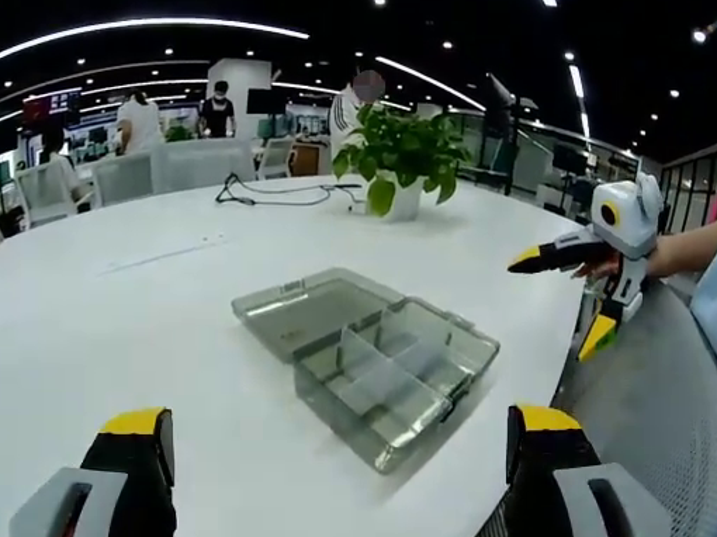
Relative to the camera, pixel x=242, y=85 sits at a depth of 4.3 m.
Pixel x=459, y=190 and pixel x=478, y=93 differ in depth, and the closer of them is pixel x=459, y=190.
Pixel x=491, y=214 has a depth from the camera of 1.1 m.
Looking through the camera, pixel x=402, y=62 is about 4.2 m away.
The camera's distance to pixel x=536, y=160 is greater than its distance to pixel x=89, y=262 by 4.1 m.
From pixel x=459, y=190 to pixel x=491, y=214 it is 0.5 m.
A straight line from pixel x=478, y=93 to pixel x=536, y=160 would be 1.6 m long.
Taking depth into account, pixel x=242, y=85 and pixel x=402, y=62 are 2.9 m apart.
